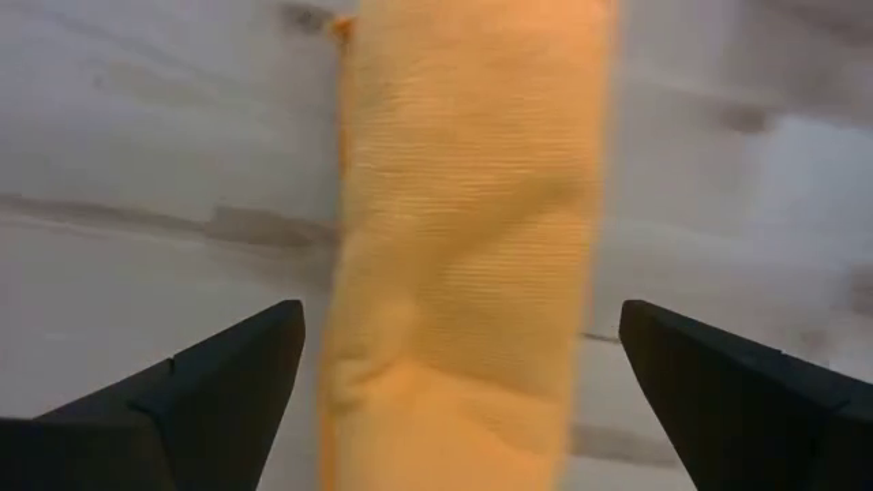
Operator: Robot: what's my move to the towel at (474, 83) in my own frame, on all axes? (Unit: inches) Tell me briefly.
Robot: The fingertips need to go 0.0in left, 2.2in up and 1.0in forward.
